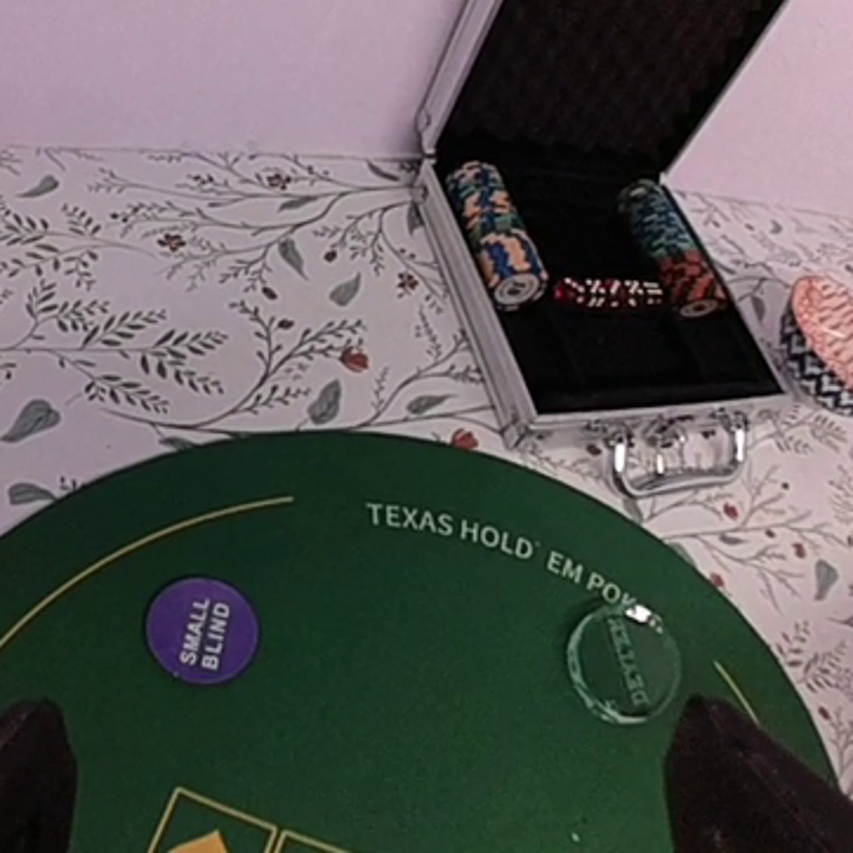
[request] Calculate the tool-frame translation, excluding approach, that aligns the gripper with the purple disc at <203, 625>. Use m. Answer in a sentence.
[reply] To line the gripper up with the purple disc at <203, 625> in its own frame, it should move 0.070 metres left and 0.156 metres down.
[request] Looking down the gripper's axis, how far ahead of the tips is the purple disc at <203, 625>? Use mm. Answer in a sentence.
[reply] Counting only the direction the gripper points, the purple disc at <203, 625> is ahead of the jaw tips by 174 millimetres.
